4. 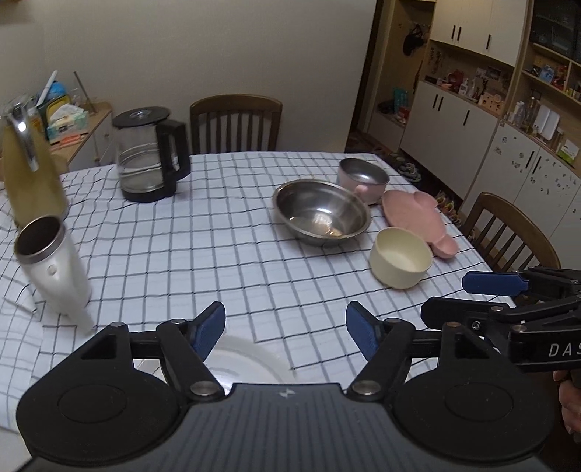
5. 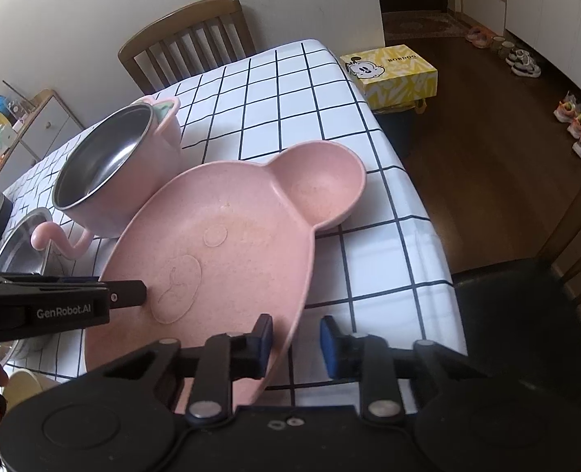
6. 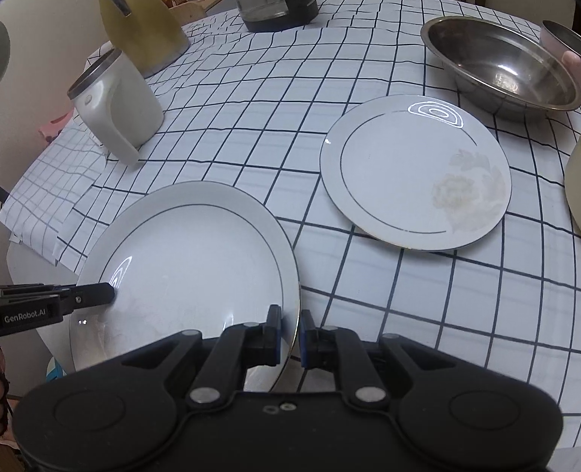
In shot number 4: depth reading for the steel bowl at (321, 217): 22.5 in
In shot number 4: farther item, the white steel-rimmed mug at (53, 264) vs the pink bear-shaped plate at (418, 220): the pink bear-shaped plate
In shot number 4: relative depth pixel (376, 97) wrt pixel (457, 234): 89.4 in
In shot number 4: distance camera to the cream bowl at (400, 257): 19.8 in
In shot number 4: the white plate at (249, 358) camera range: 11.9 in
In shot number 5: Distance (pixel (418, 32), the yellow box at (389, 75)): 59.2 in
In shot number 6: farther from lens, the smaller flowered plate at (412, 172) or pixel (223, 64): pixel (223, 64)
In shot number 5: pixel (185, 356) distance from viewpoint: 3.3 in
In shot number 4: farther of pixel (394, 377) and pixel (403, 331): pixel (403, 331)
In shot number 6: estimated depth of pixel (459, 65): 9.6 in
